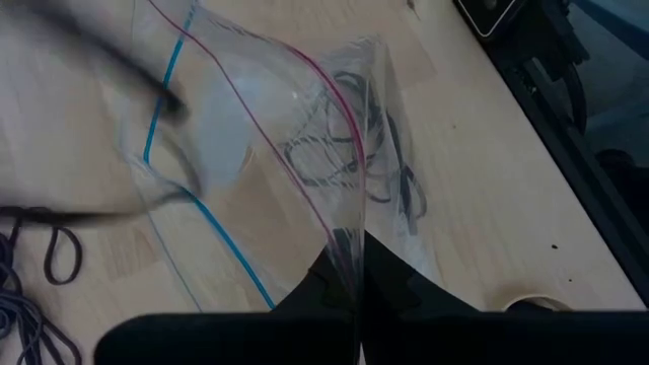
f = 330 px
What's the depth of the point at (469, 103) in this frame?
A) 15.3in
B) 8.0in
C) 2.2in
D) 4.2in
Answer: B
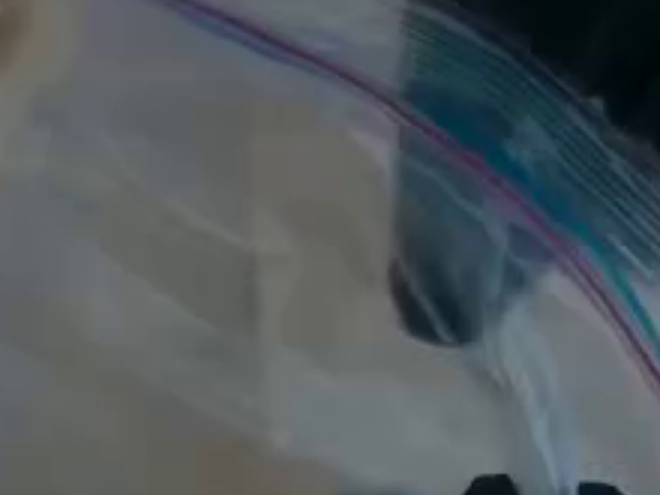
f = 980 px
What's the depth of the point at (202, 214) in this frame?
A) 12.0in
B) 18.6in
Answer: A
